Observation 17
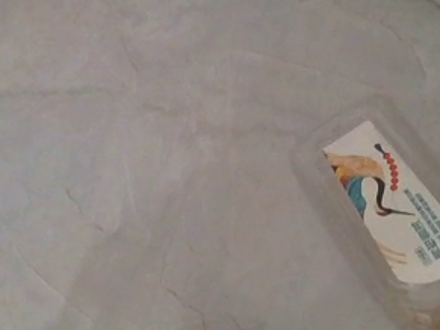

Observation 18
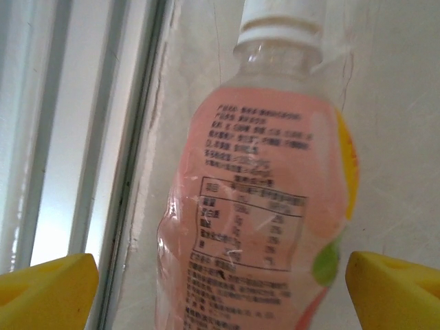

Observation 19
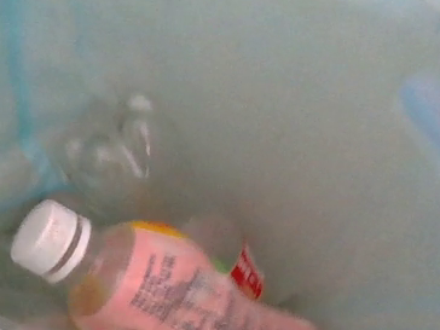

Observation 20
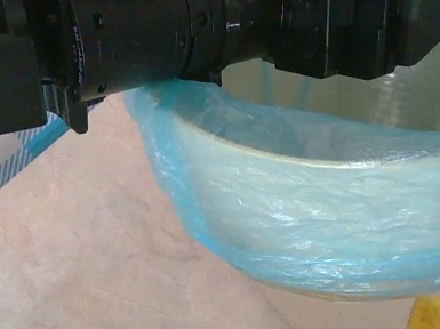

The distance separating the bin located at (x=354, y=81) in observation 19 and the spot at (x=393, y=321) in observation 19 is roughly 4.9 in.
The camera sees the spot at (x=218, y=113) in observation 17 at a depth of 15.2 in.
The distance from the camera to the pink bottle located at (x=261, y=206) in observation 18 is 2.9 in.
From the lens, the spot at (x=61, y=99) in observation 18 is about 5.4 in away.
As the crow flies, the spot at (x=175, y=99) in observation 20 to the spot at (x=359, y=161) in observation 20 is 3.2 in.
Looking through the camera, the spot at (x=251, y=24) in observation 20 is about 7.9 in away.
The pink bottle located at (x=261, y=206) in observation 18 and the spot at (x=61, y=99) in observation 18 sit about 4.7 in from each other.
